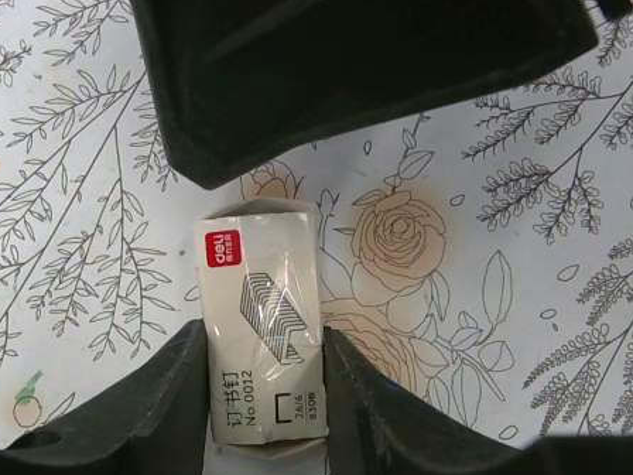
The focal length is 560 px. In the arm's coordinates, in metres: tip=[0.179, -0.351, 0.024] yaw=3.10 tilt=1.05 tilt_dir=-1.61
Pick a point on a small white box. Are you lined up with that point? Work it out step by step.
Small white box: pixel (257, 245)
Going straight down, the gripper lands at: (267, 339)
Offset right in the picture ≈ -0.003 m
Offset up in the picture ≈ 0.021 m
Picture right, in the arm's axes = (cos(yaw), sin(yaw)) = (cos(3.10), sin(3.10)) = (-0.999, 0.042)
Picture up, in the arm's axes = (-sin(yaw), cos(yaw)) = (-0.042, -0.999)
Move = offset right × picture right + offset up × picture up = -0.003 × (-0.999, 0.042) + 0.021 × (-0.042, -0.999) = (0.002, -0.021) m
New position = tip + move = (0.179, -0.351) + (0.002, -0.021) = (0.181, -0.372) m
Distance to move = √(0.002² + (-0.021)²) = 0.021 m
Lined up (within 0.02 m)? 0.021 ≥ 0.02, so no
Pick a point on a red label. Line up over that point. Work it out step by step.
Red label: pixel (222, 245)
Going straight down, the gripper lands at: (267, 339)
Offset right in the picture ≈ -0.012 m
Offset up in the picture ≈ 0.022 m
Picture right, in the arm's axes = (cos(yaw), sin(yaw)) = (cos(3.10), sin(3.10)) = (-0.999, 0.042)
Picture up, in the arm's axes = (-sin(yaw), cos(yaw)) = (-0.042, -0.999)
Move = offset right × picture right + offset up × picture up = -0.012 × (-0.999, 0.042) + 0.022 × (-0.042, -0.999) = (0.011, -0.022) m
New position = tip + move = (0.179, -0.351) + (0.011, -0.022) = (0.190, -0.373) m
Distance to move = √(0.011² + (-0.022)²) = 0.025 m
Lined up before the move (within 0.02 m)? 0.025 ≥ 0.02, so no
